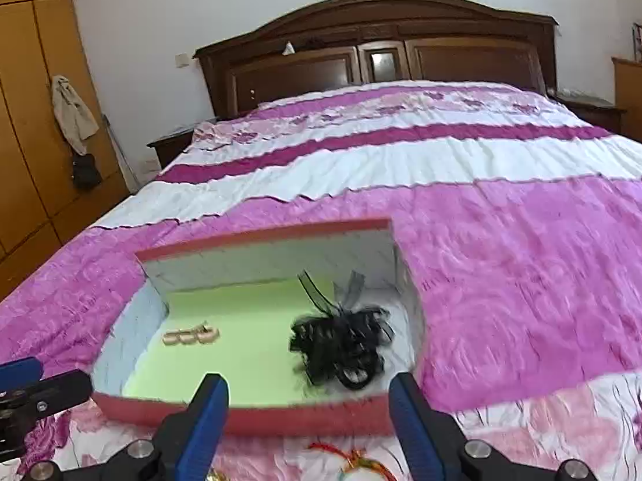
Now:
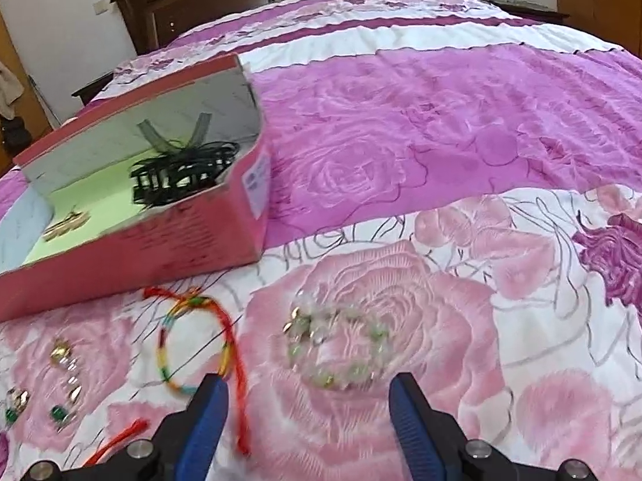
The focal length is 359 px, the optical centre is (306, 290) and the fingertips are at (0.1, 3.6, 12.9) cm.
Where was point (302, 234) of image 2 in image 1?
[447, 411]
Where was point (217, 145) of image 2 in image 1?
[369, 309]
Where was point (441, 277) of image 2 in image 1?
[546, 458]
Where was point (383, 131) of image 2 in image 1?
[505, 310]
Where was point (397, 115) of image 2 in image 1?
[512, 288]
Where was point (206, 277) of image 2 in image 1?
[367, 438]
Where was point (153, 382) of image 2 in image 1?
out of view
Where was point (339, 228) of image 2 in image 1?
[475, 410]
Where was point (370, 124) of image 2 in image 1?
[494, 299]
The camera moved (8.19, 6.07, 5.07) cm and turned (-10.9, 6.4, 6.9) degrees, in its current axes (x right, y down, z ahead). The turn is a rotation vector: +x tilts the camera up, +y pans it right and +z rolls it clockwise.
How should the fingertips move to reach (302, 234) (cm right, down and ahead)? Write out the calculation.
In image 1: (447, 411)
Lens distortion: too large to triangulate
Depth by eye ≈ 20.1 cm
Right of the camera = (x - centre x) · depth / focal length = (302 - 306) · 20.1 / 359 = -0.2 cm
Down from the camera = (y - centre y) · depth / focal length = (234 - 290) · 20.1 / 359 = -3.1 cm
Offset = (right, down, depth) - fingertips = (-0.2, -3.1, 20.1) - (0.1, 3.6, 12.9) = (-0.3, -6.7, 7.2) cm
If I closed now, would that point be between the fingertips? no
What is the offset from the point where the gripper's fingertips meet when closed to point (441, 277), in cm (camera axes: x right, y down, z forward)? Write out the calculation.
In image 1: (546, 458)
Lens distortion: too large to triangulate
Depth by eye ≈ 15.6 cm
Right of the camera ≈ 6.2 cm
Down from the camera ≈ -0.6 cm
Offset = (right, down, depth) - fingertips = (6.2, -0.6, 15.6) - (0.1, 3.6, 12.9) = (6.1, -4.2, 2.7) cm
If I closed now, would that point be between the fingertips? no
